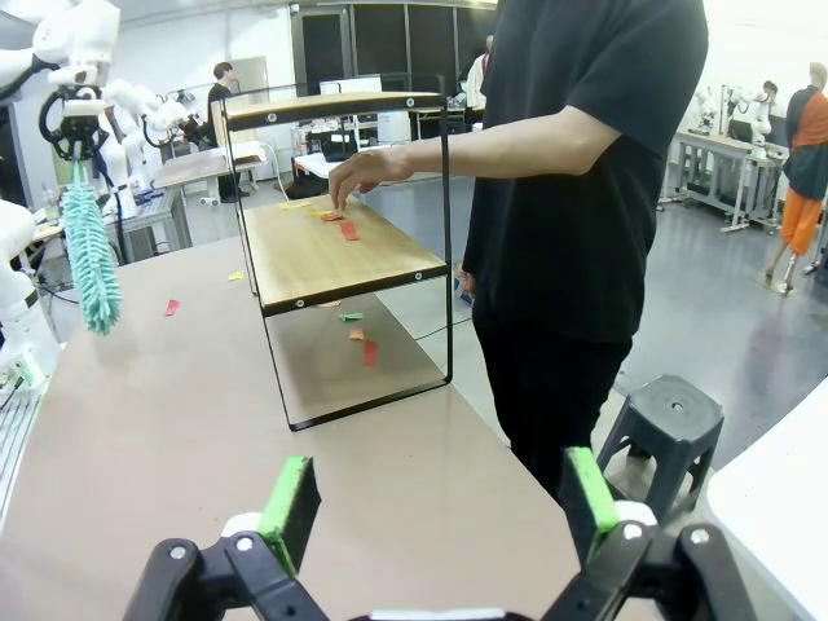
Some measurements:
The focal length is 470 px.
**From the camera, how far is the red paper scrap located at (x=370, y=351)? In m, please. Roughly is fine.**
0.66

